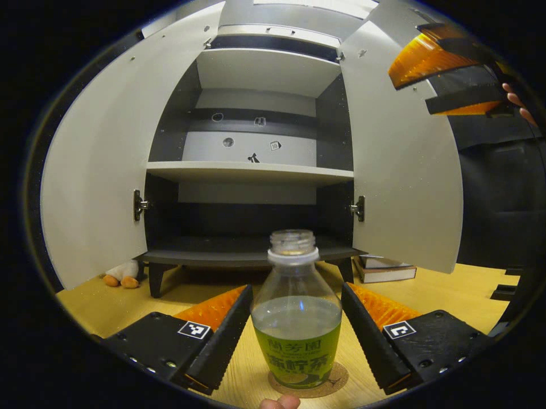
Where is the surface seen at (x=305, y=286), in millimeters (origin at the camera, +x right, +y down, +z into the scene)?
(19, 58, 104)

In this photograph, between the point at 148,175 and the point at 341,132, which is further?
the point at 341,132

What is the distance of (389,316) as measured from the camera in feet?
0.240

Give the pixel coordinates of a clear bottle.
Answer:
(297, 318)

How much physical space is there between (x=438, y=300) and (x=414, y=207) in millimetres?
303

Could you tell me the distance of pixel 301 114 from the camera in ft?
2.037

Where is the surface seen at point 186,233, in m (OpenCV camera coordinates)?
(-0.288, 0.105, 0.550)

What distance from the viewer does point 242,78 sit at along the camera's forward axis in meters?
0.499

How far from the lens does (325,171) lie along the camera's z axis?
0.362 meters

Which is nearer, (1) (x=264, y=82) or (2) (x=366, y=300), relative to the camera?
(2) (x=366, y=300)

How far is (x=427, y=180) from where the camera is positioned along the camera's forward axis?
0.634ft

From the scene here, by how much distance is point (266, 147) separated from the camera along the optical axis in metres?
0.609

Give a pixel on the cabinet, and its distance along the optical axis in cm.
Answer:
[253, 170], 34.2 cm

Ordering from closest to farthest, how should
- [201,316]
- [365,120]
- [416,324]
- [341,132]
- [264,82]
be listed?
[416,324]
[201,316]
[365,120]
[341,132]
[264,82]

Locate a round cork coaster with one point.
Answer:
(333, 383)

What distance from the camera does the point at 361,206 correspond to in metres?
0.351

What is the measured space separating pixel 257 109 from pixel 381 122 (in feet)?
1.514

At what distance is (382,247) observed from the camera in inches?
11.35

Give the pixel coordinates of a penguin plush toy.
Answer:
(123, 273)

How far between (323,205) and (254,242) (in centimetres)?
24.8

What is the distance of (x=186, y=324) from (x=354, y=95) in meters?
0.546
